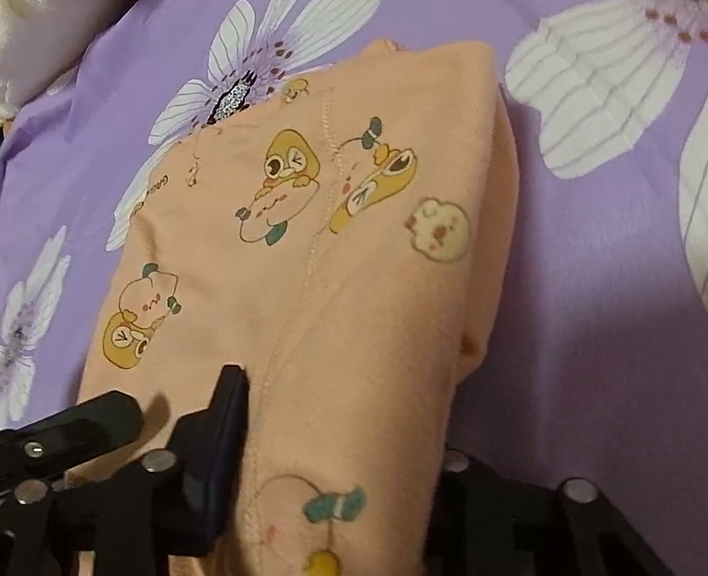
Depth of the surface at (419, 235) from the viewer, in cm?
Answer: about 8.8 centimetres
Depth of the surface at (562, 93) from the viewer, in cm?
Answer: about 12.6 centimetres
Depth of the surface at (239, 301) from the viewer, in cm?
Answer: about 14.3 centimetres
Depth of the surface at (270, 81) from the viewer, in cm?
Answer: about 23.9 centimetres
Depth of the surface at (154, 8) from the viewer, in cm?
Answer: about 35.2 centimetres
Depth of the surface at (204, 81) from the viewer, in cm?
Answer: about 30.6 centimetres
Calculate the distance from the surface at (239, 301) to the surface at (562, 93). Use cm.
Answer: about 13.2 centimetres
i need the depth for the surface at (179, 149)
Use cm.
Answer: about 20.9 centimetres
